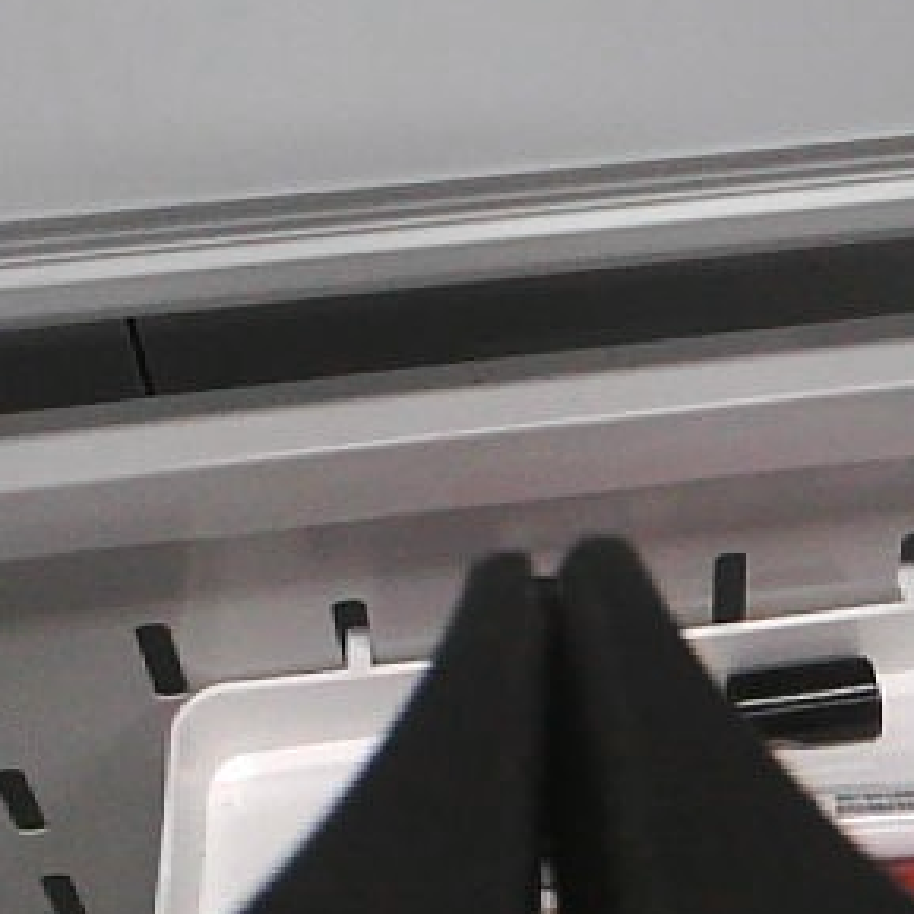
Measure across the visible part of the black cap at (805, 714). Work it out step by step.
Physical size ≈ 1.8 cm
Edge pixels: (800, 663), (808, 745)
Size in the image = √((808 - 800)² + (745 - 663)²) = 82 px
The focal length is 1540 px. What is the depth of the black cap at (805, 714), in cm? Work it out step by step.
Distance from the camera = focal length · physical size / size in the image = 1540 · 1.8 / 82 = 33.8 cm
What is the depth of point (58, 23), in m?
0.23
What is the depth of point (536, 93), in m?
0.24
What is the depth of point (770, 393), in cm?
28.7
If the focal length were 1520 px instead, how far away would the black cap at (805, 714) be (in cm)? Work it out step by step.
Distance from the camera = focal length · physical size / size in the image = 1520 · 1.8 / 82 = 33.4 cm
